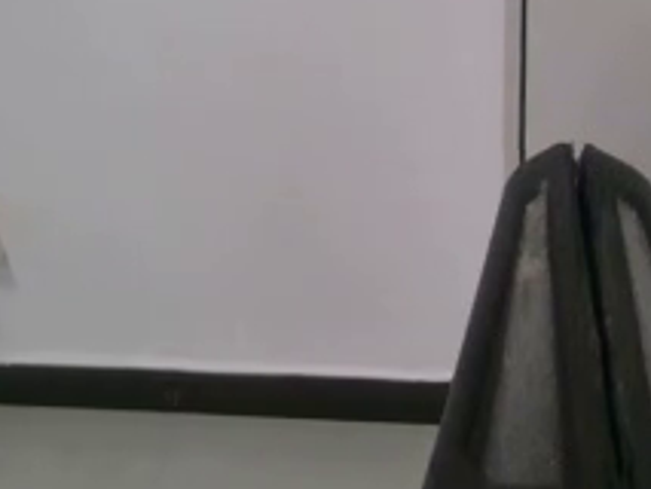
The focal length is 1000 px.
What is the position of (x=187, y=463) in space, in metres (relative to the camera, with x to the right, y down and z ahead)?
(-0.168, 0.277, 1.322)

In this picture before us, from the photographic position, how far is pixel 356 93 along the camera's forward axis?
39.55 inches

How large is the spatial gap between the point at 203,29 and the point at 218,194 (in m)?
0.20

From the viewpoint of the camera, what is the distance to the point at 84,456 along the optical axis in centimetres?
135.0

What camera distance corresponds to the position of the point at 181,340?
129.8 cm

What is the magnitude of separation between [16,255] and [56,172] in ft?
0.49

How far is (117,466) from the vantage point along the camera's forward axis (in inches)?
52.56

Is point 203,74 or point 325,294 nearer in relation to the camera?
point 203,74

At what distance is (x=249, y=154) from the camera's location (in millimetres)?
1081

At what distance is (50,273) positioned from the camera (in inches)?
49.51

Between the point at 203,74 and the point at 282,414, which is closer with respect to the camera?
the point at 203,74

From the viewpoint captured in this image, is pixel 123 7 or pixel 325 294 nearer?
pixel 123 7

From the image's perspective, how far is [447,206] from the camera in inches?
42.52

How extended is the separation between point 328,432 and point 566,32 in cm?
84.6

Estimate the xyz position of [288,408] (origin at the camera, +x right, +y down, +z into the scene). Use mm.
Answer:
(-43, 213, 1337)

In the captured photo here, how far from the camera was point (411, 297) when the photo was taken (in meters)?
1.18

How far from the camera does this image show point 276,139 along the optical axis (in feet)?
3.48

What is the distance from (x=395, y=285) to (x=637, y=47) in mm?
630

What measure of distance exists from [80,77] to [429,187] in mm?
368

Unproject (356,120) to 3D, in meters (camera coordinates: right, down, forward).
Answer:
(0.033, -0.126, 1.025)

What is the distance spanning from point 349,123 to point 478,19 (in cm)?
18.2
